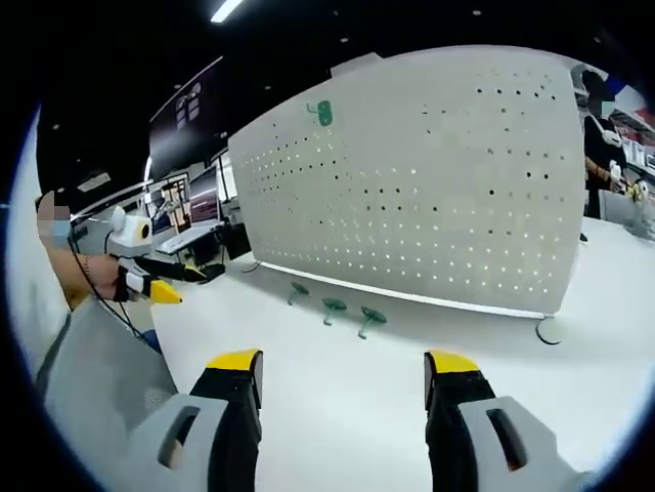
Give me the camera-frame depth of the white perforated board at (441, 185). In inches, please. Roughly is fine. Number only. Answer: 10
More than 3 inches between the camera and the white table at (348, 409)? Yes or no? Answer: yes
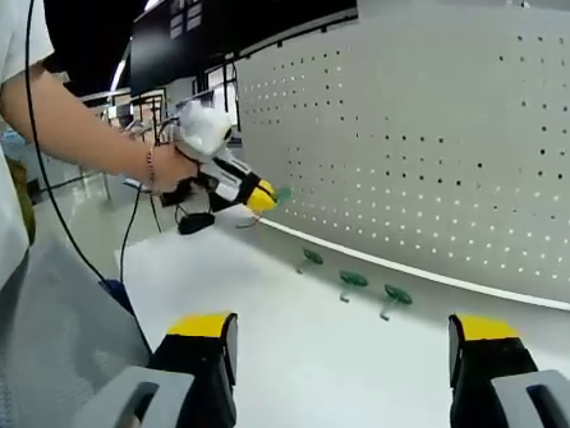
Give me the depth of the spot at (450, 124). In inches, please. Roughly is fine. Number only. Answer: 10
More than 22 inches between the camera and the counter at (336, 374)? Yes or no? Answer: no
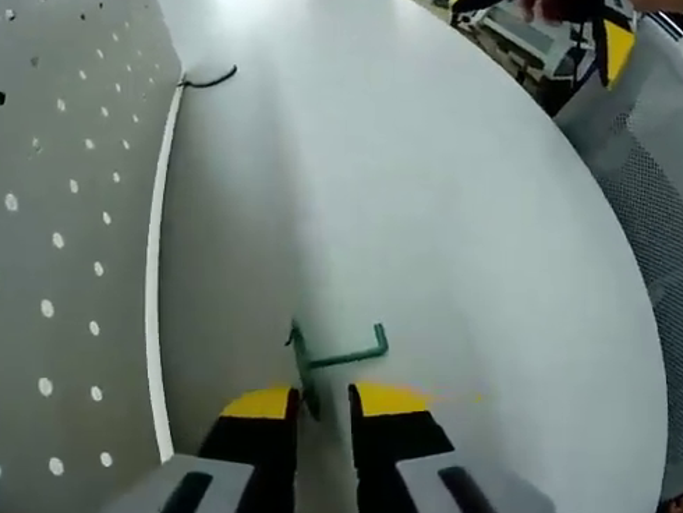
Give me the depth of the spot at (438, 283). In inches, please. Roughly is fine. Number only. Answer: 6
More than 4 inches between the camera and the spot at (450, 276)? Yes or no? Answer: yes
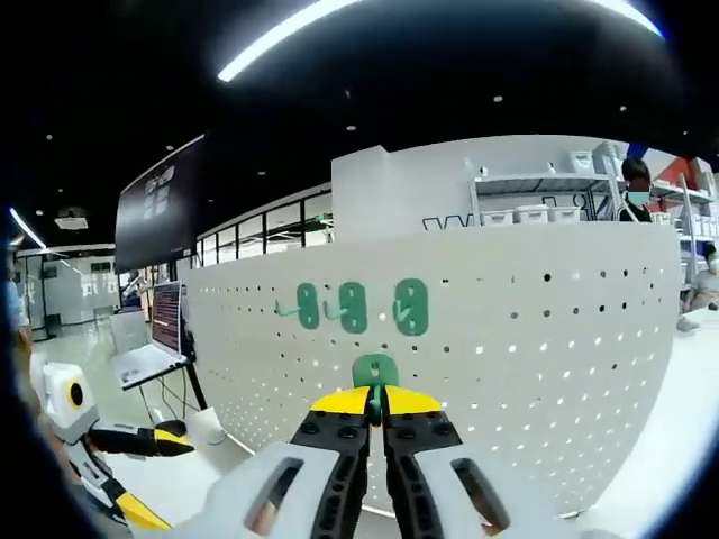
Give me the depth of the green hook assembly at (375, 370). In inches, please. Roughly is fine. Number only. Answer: 5
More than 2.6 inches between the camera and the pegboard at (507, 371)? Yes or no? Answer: yes
